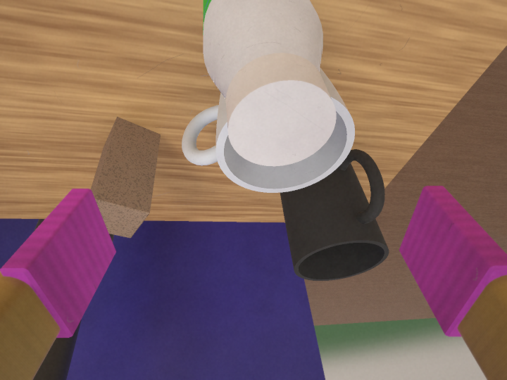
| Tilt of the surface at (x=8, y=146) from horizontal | 0° |
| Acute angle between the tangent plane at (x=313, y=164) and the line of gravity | 3° |
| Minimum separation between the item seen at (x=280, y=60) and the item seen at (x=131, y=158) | 11.4 cm |
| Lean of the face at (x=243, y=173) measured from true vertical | 2° |
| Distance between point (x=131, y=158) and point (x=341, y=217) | 16.8 cm |
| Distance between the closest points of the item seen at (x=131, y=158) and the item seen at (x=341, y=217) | 12.0 cm |
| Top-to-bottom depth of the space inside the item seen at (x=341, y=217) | 9.3 cm |
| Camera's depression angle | 38° |
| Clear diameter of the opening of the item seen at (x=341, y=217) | 7.3 cm |
